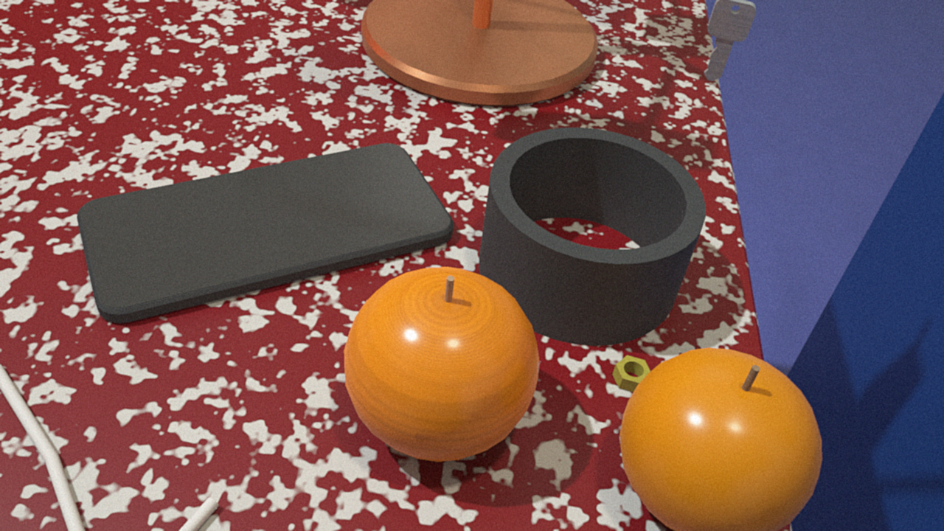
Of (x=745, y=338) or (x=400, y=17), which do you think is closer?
(x=745, y=338)

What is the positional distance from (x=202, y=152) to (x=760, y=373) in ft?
0.964

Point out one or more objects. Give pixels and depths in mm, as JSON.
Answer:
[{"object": "key", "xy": [727, 32], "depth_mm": 384}, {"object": "phone", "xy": [256, 229], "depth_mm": 377}]

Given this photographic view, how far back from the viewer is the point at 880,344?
937 mm

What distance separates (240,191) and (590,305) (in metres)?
0.175

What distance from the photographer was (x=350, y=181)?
0.408 meters

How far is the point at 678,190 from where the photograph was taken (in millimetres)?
365

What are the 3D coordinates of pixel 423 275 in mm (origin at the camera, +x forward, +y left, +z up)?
(289, 17, -3)

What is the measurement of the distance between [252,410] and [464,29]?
0.296 m

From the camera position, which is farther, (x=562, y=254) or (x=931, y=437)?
(x=931, y=437)

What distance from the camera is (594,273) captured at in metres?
0.327

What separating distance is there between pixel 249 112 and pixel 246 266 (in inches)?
5.17

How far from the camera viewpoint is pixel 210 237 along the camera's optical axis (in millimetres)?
370

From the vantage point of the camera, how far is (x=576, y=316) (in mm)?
344

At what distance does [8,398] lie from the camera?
0.305m

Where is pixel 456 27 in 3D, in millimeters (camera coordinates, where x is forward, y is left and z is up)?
(520, 10, 148)

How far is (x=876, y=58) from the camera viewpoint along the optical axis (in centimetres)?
248.9

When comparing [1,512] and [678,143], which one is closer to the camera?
[1,512]
